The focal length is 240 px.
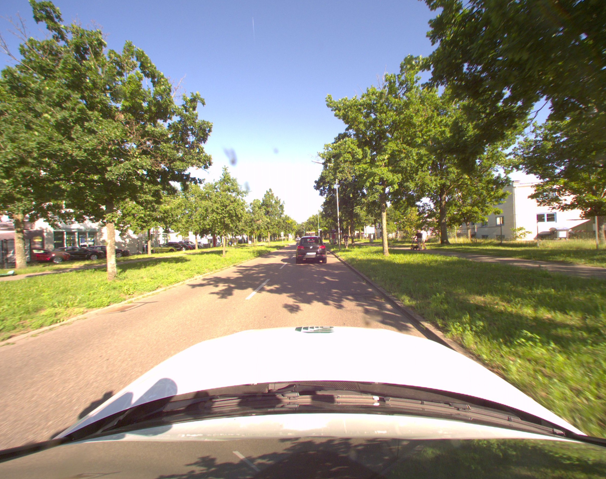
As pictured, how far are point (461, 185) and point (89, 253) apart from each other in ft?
127

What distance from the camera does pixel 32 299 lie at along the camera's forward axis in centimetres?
685

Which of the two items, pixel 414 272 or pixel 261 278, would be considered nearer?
pixel 414 272

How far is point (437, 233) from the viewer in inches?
1208

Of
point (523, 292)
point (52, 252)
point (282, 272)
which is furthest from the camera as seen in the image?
point (52, 252)

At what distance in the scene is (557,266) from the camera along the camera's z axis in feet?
25.7

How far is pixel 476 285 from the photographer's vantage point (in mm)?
6101

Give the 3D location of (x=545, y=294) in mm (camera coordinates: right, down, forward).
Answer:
(5075, 1136, 4777)

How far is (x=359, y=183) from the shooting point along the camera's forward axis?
1345 cm

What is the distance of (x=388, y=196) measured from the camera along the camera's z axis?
2028cm

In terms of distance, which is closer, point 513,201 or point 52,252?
point 52,252

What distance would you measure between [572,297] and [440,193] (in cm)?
1896

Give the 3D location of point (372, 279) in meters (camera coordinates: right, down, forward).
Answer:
(2.29, 1.31, 7.74)

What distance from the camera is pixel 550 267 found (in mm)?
7664

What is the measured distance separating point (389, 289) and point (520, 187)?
32.3m

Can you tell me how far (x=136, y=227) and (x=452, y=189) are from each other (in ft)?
106

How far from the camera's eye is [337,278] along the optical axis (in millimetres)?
8996

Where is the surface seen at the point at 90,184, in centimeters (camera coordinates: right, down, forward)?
(-864, -222, 994)

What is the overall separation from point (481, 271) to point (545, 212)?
29568 mm

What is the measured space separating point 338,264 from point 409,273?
18.1 ft

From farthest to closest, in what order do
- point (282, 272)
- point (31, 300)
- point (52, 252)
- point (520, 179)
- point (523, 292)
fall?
1. point (520, 179)
2. point (52, 252)
3. point (282, 272)
4. point (31, 300)
5. point (523, 292)

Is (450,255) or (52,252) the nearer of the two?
(450,255)

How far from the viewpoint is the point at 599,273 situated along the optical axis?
6351 mm
